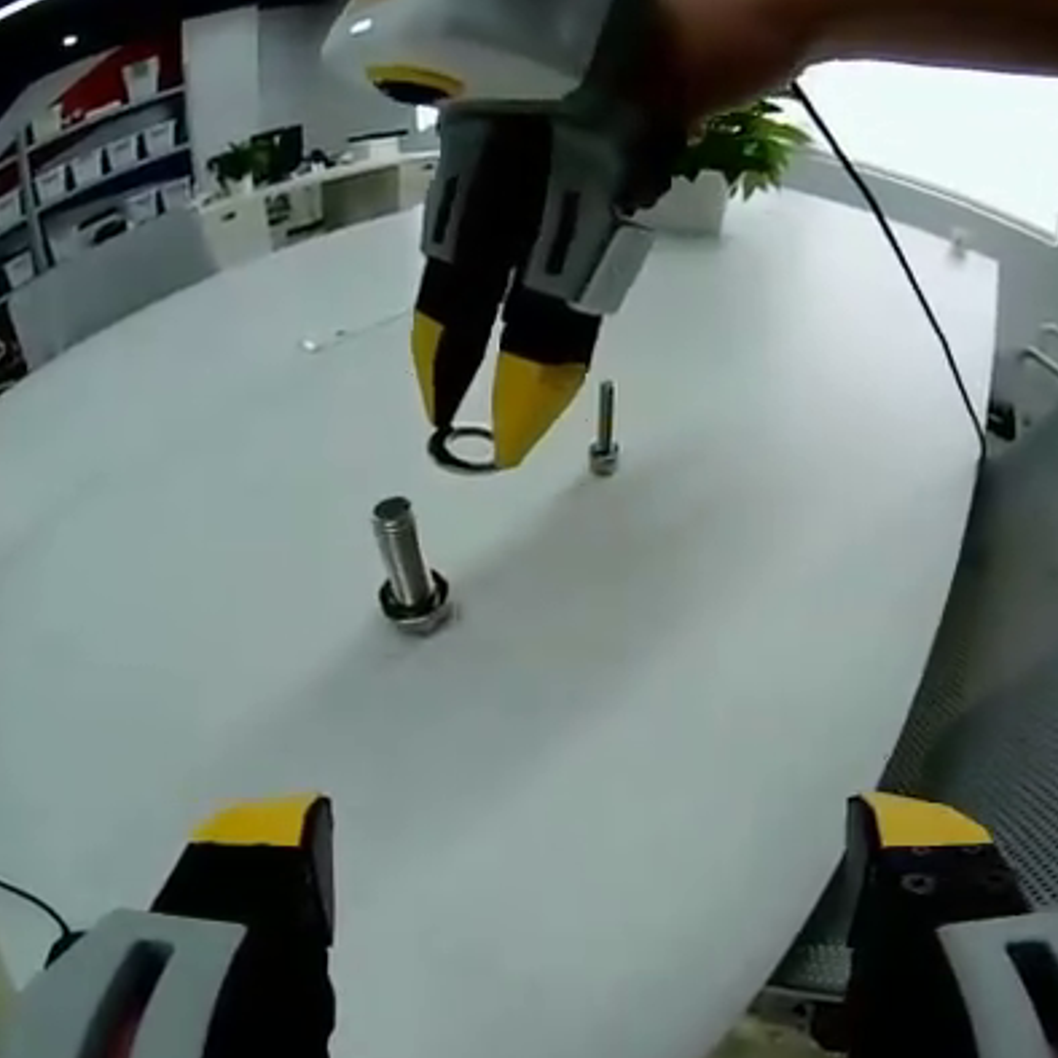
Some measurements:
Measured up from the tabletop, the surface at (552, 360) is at 5.4 in.
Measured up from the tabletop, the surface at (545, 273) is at 6.4 in.
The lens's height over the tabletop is 8.5 in.
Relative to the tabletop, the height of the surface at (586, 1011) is 0.0 in.
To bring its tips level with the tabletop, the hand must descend 3.7 in.
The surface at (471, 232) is 6.7 in above the tabletop.
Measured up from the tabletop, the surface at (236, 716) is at 0.0 in.
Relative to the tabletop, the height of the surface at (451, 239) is 6.6 in.
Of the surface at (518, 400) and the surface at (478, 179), the surface at (518, 400) is lower.
